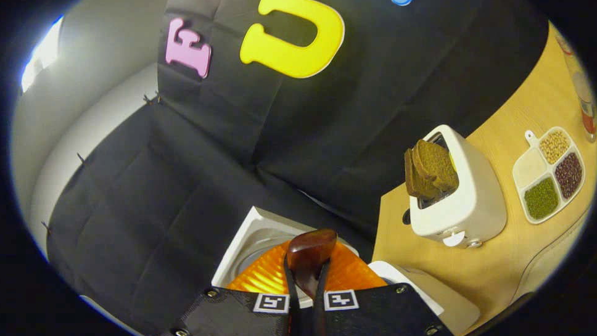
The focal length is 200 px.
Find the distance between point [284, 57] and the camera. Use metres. 0.503 metres
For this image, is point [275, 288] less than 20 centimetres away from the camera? yes
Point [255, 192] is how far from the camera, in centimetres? 88.9 centimetres
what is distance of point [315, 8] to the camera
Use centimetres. 35.9 centimetres
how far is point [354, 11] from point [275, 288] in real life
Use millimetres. 593 millimetres
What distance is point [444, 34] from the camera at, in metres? 0.282 metres
